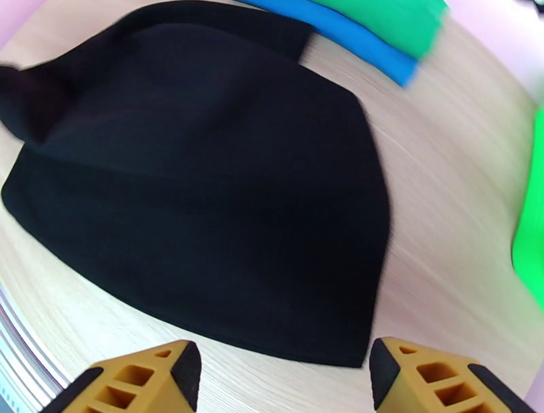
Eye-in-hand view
Measure how far the surface at (490, 275) and the surface at (283, 16) are from each other. Answer: That's roughly 35.9 centimetres.
Which is nearer in depth, the surface at (179, 221) or the surface at (341, 43)? Answer: The surface at (179, 221) is nearer.
How far away does the surface at (494, 191) sit from the point where this was shot? Answer: Maybe 25.7 centimetres.
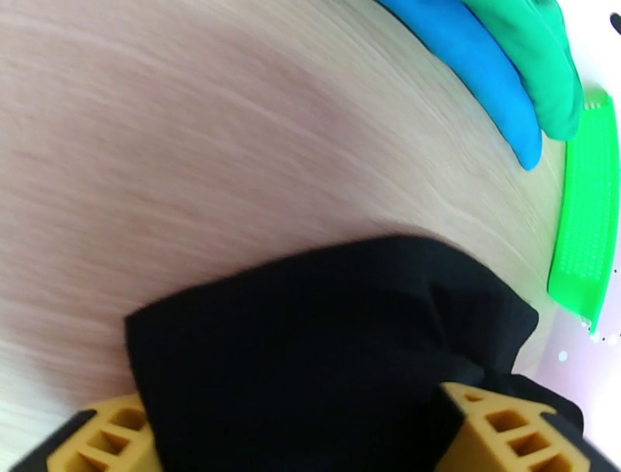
Measure how far the surface at (281, 288) and the surface at (56, 259) are from each other. Answer: That's roughly 6.9 centimetres.
Which is nearer in depth, the surface at (281, 288) or the surface at (386, 175)? Answer: The surface at (281, 288) is nearer.
How far away does the surface at (56, 259) sit from the point where this was shot? Answer: Maybe 6.4 centimetres.
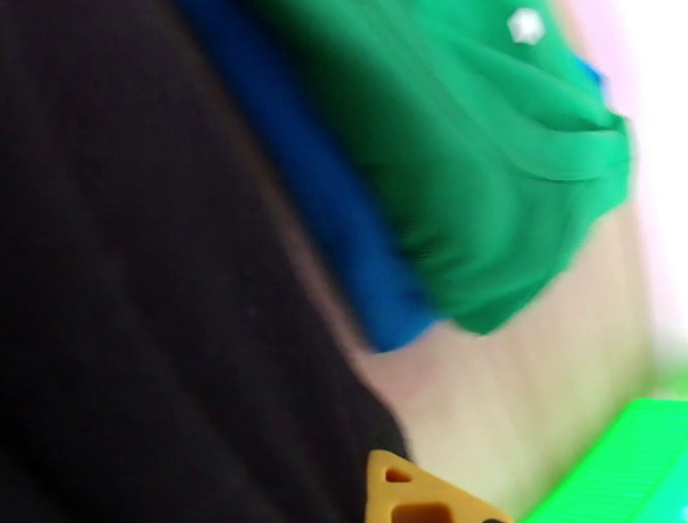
Measure how far the surface at (227, 102) and the surface at (456, 35) are from each other. Answer: That's roughly 9.4 centimetres.
Which is nearer in depth, the surface at (678, 376) or the surface at (586, 84)? Answer: The surface at (586, 84) is nearer.
How far away does the surface at (457, 273) sit from the point where this was shot? Answer: Maybe 16.2 centimetres.
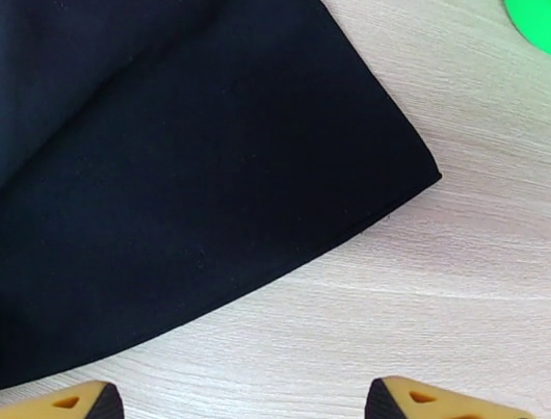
Measure how far the surface at (25, 335) and the surface at (177, 46) are from each other. Answer: That's roughly 18.5 centimetres.
How far away does the surface at (177, 46) sit from the point where this was shot? Answer: Maybe 22.3 centimetres.
